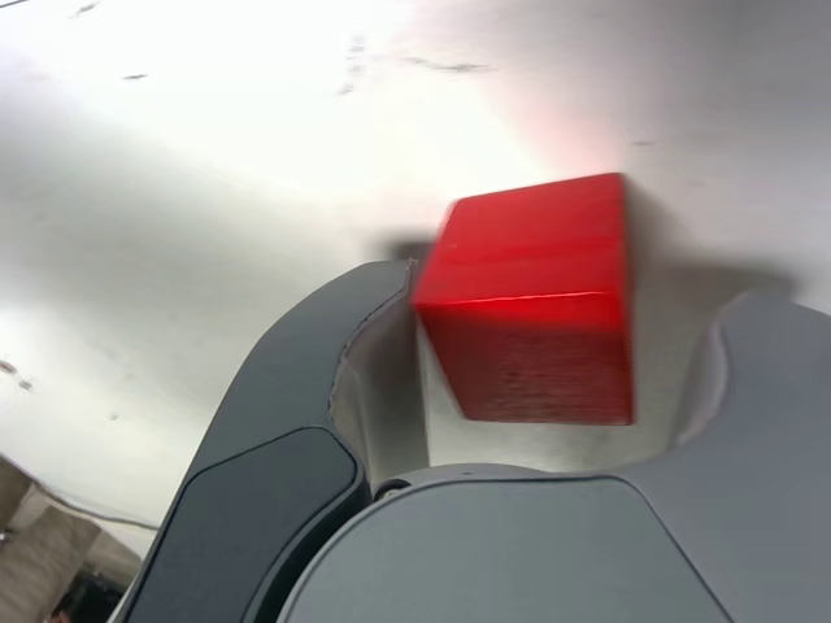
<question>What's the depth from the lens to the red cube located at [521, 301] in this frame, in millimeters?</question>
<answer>The depth is 94 mm.</answer>
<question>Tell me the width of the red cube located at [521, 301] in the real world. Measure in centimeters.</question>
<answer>Somewhere near 4.0 cm.</answer>
